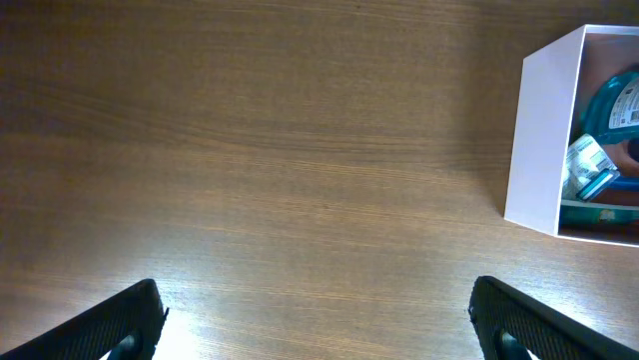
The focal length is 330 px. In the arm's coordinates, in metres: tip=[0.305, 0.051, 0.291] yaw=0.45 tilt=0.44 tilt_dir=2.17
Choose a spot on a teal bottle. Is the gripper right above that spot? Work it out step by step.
Teal bottle: at (611, 115)
Where the gripper would land: (337, 203)
Error right in the image: about 0.284 m
Error up in the image: about 0.099 m
Image right, in the arm's axes = (cos(yaw), sin(yaw)) = (cos(0.45), sin(0.45)) = (0.900, 0.435)
Image up, in the arm's axes = (-sin(yaw), cos(yaw)) = (-0.435, 0.900)
Move = error right * image right + error up * image up = 0.284 * (0.900, 0.435) + 0.099 * (-0.435, 0.900) = (0.213, 0.213) m
New position = tip + move = (0.305, 0.051) + (0.213, 0.213) = (0.518, 0.264) m
Length of the move = sqrt(0.213^2 + 0.213^2) = 0.301 m
Lined up (within 0.02 m)? 0.301 >= 0.02, so no
